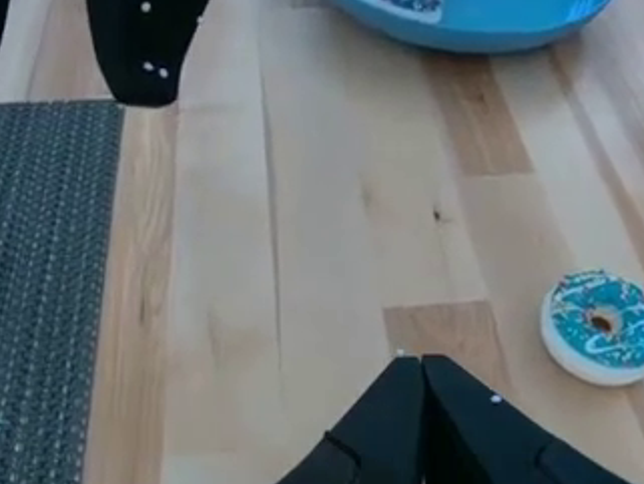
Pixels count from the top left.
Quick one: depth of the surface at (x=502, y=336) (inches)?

~10.3 in

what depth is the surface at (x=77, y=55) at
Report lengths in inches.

~14.8 in

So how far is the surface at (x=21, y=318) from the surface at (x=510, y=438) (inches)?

~9.4 in

